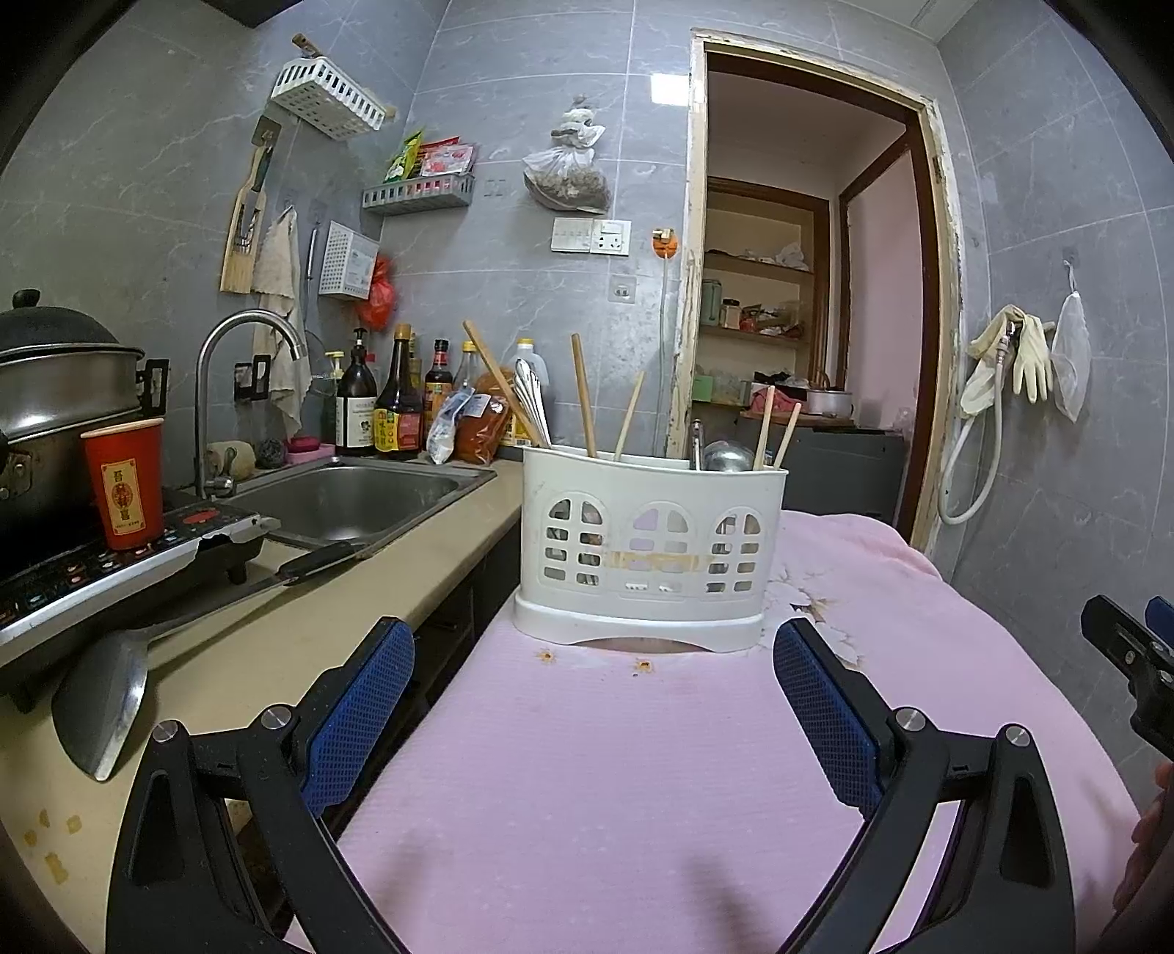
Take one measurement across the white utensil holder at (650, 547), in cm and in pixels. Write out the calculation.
Actual size ≈ 17.6 cm
Edge pixels: (523, 542), (772, 561)
Size in the image = √((772 - 523)² + (561 - 542)²) = 250 px
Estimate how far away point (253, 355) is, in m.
0.621
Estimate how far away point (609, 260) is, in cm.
88.8
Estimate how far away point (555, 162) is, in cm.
76.1
